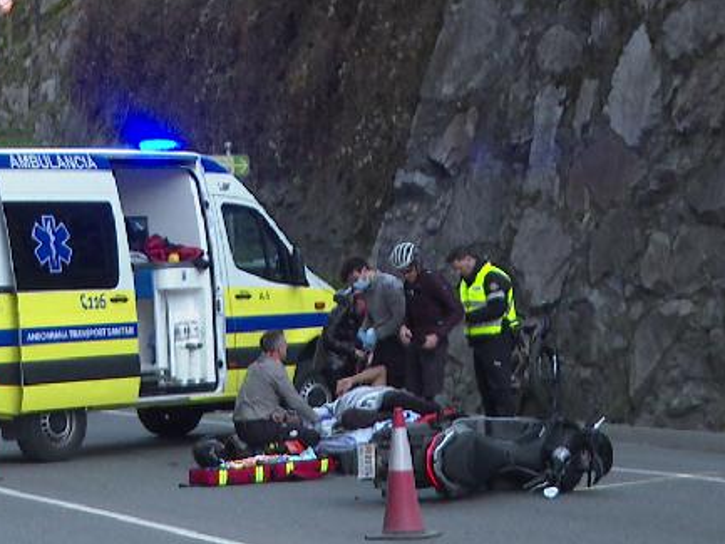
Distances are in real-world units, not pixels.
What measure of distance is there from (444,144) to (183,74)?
8.30 m

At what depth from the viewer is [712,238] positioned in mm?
20088

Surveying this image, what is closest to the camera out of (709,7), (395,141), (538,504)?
(538,504)

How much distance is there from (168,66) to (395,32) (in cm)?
662

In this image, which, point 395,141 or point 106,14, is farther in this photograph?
point 106,14

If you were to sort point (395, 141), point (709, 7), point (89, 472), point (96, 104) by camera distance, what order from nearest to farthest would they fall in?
point (89, 472), point (709, 7), point (395, 141), point (96, 104)

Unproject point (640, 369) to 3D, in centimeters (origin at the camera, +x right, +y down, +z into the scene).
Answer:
(266, 93, 2073)

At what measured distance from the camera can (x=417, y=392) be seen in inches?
760

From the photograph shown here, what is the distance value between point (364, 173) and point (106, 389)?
8721mm

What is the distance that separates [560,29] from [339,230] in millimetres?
4931

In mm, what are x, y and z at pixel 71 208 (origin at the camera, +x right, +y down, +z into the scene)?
(-2496, -544, 18544)

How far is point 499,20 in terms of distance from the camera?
24.1 m

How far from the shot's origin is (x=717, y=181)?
66.1 feet

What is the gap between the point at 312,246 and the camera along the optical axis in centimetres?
2721

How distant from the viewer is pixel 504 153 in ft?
77.2

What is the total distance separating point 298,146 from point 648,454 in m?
10.8

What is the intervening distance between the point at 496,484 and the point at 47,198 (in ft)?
17.3

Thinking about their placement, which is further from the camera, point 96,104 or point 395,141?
point 96,104

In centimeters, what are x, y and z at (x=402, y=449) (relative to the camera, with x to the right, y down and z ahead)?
(24, 105, 1279)

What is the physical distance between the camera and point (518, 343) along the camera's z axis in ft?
69.0

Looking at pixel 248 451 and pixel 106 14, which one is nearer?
pixel 248 451

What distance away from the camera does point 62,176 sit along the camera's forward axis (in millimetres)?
18600

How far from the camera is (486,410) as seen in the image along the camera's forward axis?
1985 centimetres
